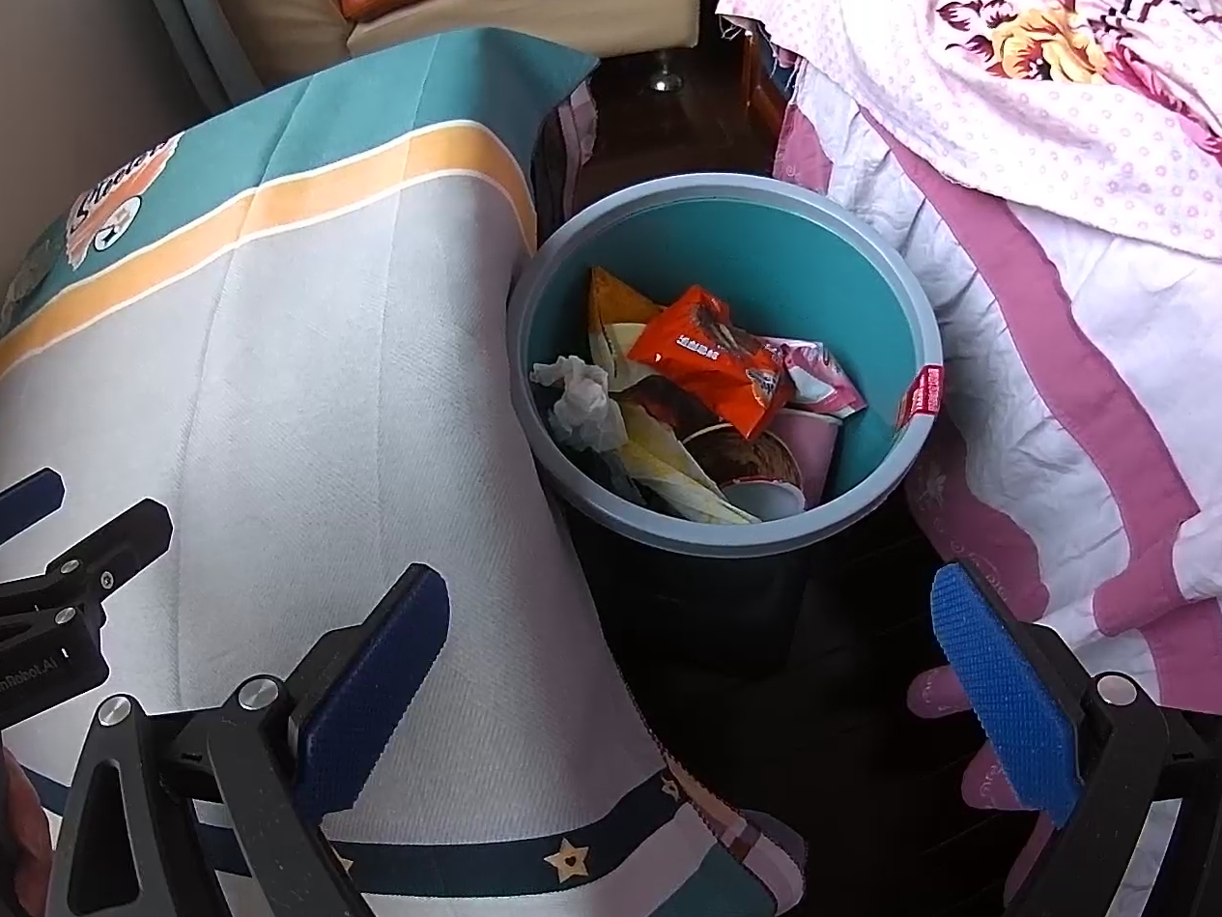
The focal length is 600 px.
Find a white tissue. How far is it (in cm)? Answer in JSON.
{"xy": [584, 417], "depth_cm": 30.0}
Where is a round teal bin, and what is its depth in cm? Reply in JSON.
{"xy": [794, 269], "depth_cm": 39.4}
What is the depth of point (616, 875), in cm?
15.5
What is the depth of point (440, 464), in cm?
21.1
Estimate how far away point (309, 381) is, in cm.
22.8
